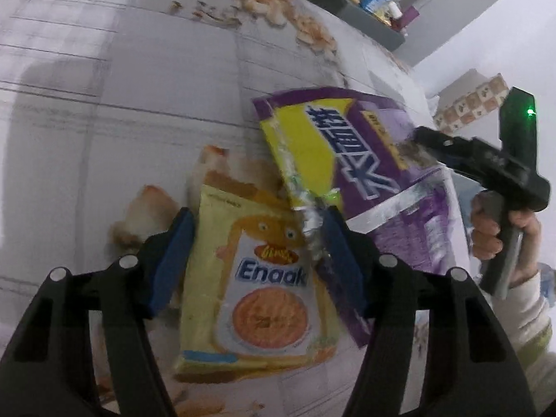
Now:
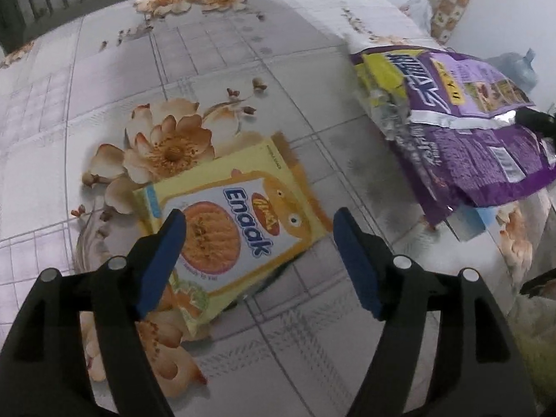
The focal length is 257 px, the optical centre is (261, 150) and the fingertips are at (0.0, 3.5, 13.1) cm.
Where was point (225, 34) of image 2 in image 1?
[314, 86]
